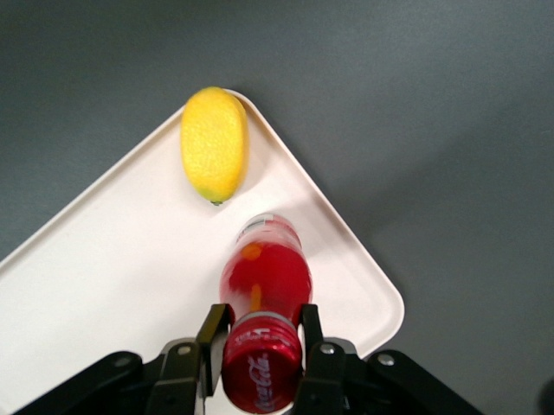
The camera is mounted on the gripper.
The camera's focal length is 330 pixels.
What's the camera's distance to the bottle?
About 15.4 cm from the camera.
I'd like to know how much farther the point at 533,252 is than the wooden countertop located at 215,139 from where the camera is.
This photo doesn't show any wooden countertop.
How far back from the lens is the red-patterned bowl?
I can't answer that: there isn't a red-patterned bowl in the photo.
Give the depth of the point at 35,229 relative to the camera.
Around 27.9 cm.
